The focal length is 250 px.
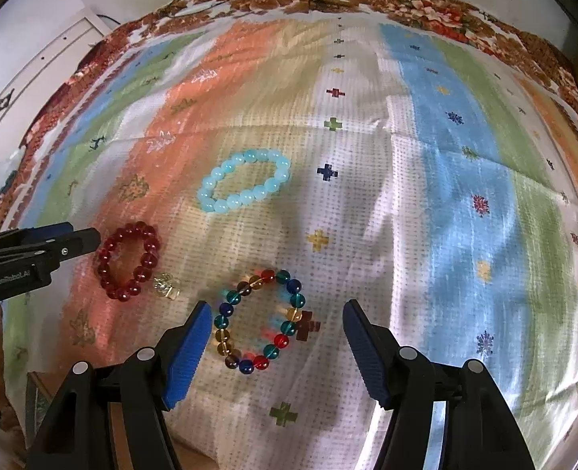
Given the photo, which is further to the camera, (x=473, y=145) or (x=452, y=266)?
(x=473, y=145)

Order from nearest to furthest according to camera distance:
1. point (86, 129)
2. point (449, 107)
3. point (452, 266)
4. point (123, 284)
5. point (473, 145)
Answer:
point (452, 266), point (123, 284), point (473, 145), point (449, 107), point (86, 129)

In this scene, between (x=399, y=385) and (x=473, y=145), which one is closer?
(x=399, y=385)

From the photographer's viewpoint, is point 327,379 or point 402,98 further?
point 402,98

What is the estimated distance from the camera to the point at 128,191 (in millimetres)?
214

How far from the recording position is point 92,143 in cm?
27.1

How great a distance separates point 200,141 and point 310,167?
12.0 cm

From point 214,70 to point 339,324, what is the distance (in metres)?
0.37

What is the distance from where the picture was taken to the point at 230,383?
13.2 cm

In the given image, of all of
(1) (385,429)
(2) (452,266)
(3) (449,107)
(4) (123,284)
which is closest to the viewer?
(1) (385,429)

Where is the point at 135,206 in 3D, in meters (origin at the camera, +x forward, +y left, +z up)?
(0.204, 0.149, 0.029)

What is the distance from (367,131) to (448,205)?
3.79 inches

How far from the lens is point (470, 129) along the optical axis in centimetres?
20.2

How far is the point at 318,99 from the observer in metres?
0.23

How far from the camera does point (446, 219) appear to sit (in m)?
0.17

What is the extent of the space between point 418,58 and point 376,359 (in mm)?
424

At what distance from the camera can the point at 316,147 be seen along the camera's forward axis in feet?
0.66

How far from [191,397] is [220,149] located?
20.9cm

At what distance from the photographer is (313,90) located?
0.786 ft

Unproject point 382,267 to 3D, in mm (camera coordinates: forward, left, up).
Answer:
(156, -63, -21)

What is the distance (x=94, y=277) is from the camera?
17.5cm

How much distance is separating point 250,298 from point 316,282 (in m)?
0.04

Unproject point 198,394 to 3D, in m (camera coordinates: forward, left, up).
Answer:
(0.129, 0.059, -0.104)
